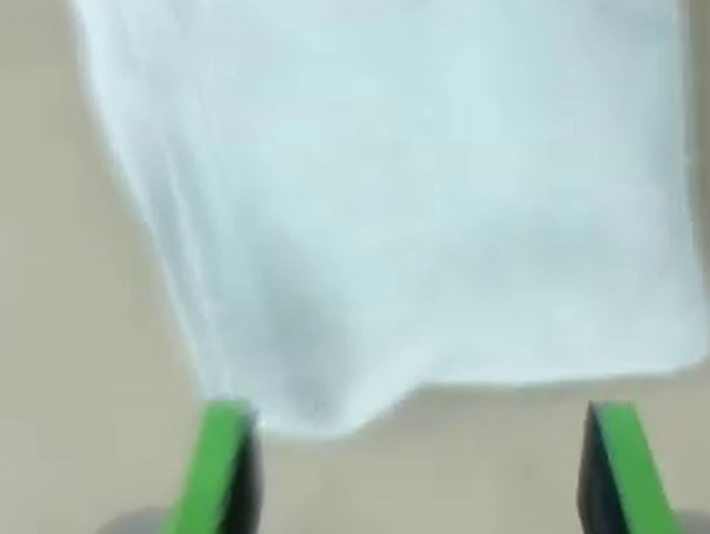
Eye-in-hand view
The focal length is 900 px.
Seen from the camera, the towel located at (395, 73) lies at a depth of 27.2 centimetres.
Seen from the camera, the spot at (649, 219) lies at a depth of 27.6 centimetres.
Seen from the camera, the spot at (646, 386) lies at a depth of 30.4 centimetres.
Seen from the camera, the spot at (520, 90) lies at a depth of 26.6 centimetres.
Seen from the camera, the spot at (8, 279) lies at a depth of 34.4 centimetres.
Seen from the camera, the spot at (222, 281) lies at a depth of 32.0 centimetres.
